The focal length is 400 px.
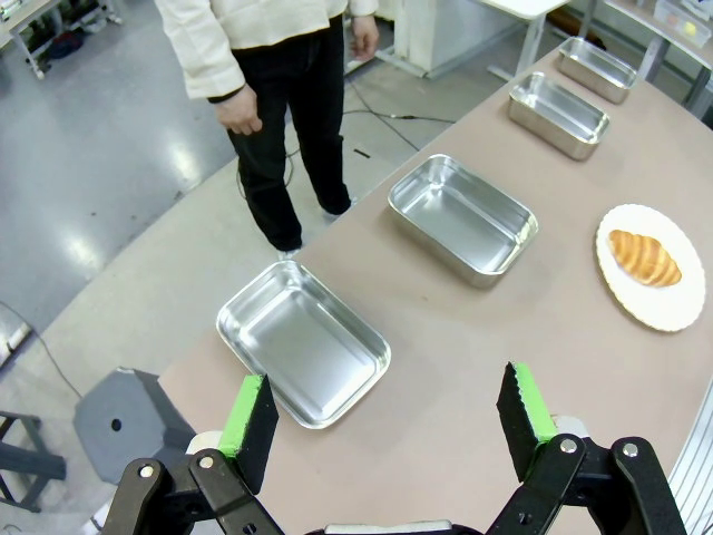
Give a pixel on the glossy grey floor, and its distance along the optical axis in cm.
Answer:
(101, 167), 187.0 cm

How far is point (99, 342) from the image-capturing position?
1416mm

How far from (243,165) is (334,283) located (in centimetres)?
72.9

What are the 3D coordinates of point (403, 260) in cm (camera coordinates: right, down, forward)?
(6.3, -1.8, 53.7)

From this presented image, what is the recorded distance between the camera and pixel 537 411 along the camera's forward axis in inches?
4.16

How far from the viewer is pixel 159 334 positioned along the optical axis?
1.431m

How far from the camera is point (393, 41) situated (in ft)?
7.544

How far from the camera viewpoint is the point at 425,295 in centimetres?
51.1

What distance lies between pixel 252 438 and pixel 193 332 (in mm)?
1460

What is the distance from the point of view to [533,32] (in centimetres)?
111.1

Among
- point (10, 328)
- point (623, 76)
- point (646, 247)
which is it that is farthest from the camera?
point (10, 328)

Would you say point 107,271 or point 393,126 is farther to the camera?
point 393,126

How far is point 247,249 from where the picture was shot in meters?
1.592

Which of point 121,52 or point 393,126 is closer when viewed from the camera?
point 393,126

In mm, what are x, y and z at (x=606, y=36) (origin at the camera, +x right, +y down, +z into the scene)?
(2066, -1959, 2466)

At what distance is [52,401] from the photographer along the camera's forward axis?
4.235 ft

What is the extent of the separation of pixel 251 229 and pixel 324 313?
123.2 cm

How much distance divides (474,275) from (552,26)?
2995 millimetres
